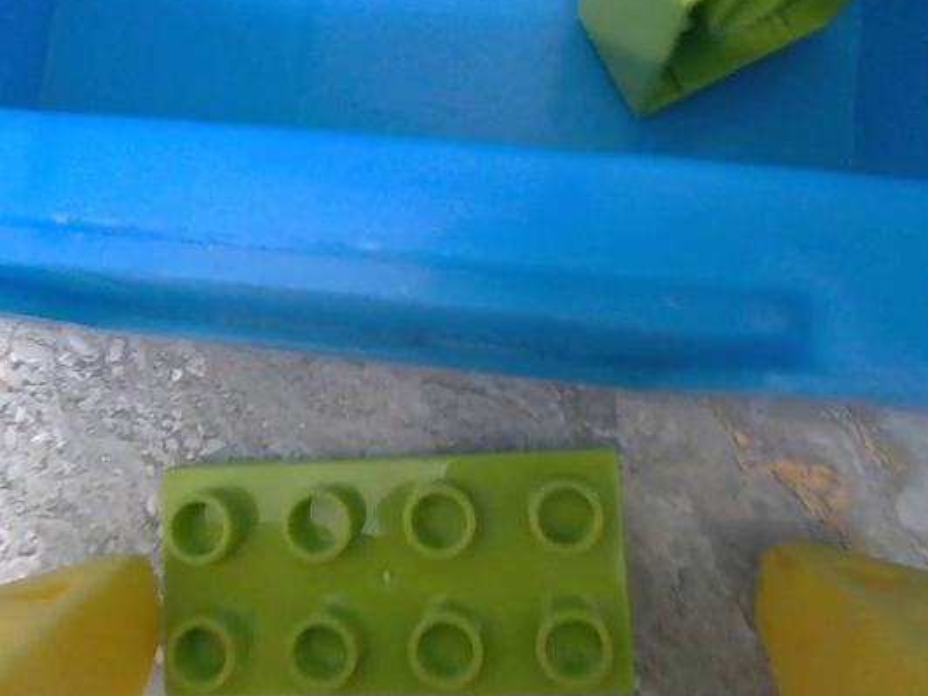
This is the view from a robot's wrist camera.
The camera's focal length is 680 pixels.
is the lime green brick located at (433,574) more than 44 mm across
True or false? False
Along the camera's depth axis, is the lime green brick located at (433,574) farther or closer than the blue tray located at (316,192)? farther
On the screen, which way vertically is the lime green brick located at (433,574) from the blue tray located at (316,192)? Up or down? down
